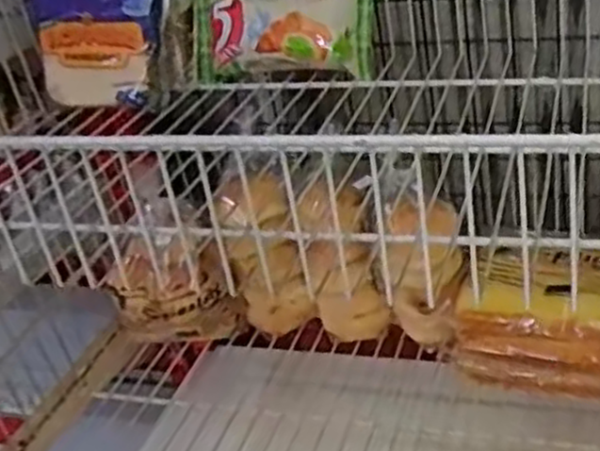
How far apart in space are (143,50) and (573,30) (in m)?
0.420

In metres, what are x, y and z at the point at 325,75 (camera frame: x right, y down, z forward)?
(0.028, -0.158, 0.777)

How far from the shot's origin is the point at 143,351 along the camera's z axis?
37.65 inches

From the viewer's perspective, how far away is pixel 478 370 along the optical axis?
733 mm

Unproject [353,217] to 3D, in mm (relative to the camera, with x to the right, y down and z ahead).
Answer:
(61, -9, 825)

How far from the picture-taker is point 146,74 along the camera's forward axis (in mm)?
763

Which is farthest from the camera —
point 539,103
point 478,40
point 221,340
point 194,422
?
point 221,340

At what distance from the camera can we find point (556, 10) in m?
0.682

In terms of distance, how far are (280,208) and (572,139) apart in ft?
1.690

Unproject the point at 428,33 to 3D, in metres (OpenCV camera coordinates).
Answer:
(0.130, -0.196, 0.738)

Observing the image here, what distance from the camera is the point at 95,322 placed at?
101.5 centimetres

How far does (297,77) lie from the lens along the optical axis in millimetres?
774

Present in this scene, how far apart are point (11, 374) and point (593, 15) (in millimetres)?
760

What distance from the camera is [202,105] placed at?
2.577 feet

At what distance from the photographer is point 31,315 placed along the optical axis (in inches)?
37.56

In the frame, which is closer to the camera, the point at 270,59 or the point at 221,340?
the point at 270,59

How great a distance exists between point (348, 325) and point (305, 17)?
0.351m

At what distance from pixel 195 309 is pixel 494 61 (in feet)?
1.381

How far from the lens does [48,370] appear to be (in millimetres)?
985

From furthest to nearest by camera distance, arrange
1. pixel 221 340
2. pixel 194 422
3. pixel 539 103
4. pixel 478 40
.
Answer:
pixel 221 340 > pixel 194 422 > pixel 478 40 > pixel 539 103

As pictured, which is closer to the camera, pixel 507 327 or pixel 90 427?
pixel 507 327

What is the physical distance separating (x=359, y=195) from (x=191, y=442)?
29.8 centimetres

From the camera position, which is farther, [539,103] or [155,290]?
[155,290]
